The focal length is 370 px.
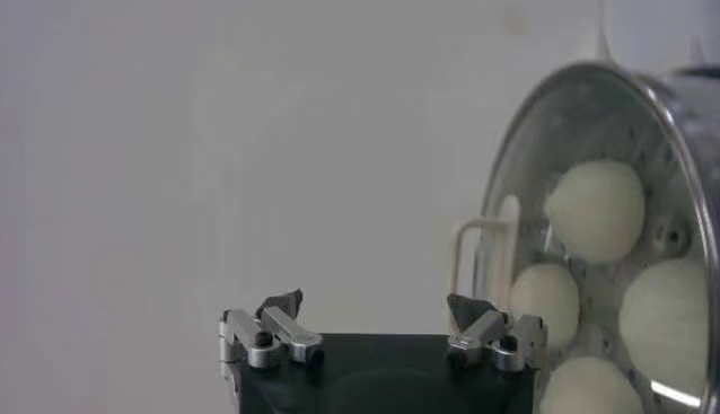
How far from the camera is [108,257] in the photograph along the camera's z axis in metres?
0.605

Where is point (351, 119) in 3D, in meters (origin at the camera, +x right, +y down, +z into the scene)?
(-0.013, -0.141, 0.597)

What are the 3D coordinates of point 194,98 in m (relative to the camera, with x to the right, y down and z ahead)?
(-0.268, -0.175, 0.600)

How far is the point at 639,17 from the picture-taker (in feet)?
1.789

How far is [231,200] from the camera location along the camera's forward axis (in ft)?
1.980

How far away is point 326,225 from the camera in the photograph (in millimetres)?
599

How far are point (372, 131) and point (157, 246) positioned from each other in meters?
0.399

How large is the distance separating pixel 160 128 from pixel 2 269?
0.349 metres

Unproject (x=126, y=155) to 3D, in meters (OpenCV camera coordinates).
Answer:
(-0.381, -0.085, 0.604)

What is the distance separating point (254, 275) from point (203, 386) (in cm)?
20.1

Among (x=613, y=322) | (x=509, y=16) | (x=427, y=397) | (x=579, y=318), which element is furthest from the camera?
(x=509, y=16)

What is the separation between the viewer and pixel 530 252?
38.5cm

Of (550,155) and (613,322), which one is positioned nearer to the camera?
(613,322)

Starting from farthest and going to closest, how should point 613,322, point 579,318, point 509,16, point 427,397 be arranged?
point 509,16
point 579,318
point 613,322
point 427,397

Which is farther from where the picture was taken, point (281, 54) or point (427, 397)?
point (281, 54)

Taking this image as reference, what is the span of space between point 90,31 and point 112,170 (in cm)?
22.9

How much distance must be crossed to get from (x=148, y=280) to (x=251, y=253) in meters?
0.177

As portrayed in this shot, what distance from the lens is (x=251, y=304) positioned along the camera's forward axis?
1.984 feet

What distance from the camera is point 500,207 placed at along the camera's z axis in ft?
1.296

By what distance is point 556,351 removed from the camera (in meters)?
0.337

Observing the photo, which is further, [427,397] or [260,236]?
[260,236]

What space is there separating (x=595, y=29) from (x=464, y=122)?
0.830 feet

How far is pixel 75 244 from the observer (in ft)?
1.989
